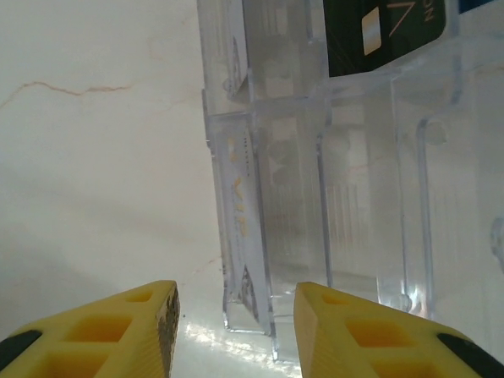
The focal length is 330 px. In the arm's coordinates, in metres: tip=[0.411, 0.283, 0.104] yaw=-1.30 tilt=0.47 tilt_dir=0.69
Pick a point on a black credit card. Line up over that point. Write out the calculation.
Black credit card: at (381, 17)
Spot straight below the gripper: (267, 234)
Error right in the image: about 0.038 m
Error up in the image: about 0.077 m
Image right, in the arm's axes = (cos(yaw), sin(yaw)) = (cos(-1.30), sin(-1.30)) = (0.267, -0.964)
Image up, in the arm's axes = (-sin(yaw), cos(yaw)) = (0.964, 0.267)
Move = error right * image right + error up * image up = 0.038 * (0.267, -0.964) + 0.077 * (0.964, 0.267) = (0.084, -0.016) m
Goal = tip + move = (0.411, 0.283) + (0.084, -0.016) = (0.495, 0.267) m
Distance to move = sqrt(0.084^2 + (-0.016)^2) = 0.086 m
Lined up to begin with (within 0.02 m)? 0.086 >= 0.02, so no
